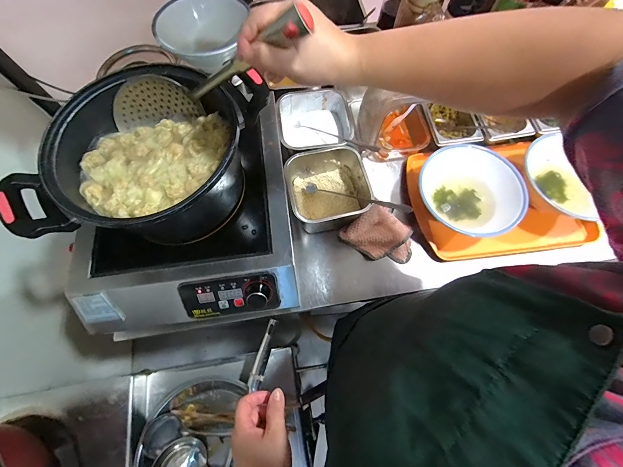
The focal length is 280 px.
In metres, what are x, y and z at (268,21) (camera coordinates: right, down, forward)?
(-0.040, -0.197, 0.256)

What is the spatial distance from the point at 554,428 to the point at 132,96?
0.608 meters

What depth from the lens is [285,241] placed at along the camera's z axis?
478 mm

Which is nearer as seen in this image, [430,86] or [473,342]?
[473,342]

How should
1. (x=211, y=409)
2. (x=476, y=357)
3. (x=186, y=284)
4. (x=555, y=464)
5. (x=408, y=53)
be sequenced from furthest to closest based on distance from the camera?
1. (x=211, y=409)
2. (x=186, y=284)
3. (x=408, y=53)
4. (x=476, y=357)
5. (x=555, y=464)

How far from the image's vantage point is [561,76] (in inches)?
9.01

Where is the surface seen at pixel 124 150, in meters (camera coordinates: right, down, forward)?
(-0.289, -0.128, 0.425)

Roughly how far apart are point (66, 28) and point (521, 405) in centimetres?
128.3

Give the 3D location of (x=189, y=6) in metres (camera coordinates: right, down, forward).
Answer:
(-0.248, -0.459, 0.552)

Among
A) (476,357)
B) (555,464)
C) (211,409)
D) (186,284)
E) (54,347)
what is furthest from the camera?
(54,347)

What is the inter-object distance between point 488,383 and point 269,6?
0.352 metres

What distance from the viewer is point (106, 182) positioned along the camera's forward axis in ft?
1.335

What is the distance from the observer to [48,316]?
2.801 feet

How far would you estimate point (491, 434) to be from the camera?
0.188 m

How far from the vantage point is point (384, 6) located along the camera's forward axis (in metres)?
0.739

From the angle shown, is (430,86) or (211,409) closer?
(430,86)

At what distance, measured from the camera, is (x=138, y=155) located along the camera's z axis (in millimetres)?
422

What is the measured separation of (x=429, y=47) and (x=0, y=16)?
3.679 feet

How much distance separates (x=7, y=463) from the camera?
36.8cm

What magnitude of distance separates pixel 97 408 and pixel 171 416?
127mm

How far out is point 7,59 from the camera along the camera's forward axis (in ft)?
2.562

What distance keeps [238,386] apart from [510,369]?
0.464m
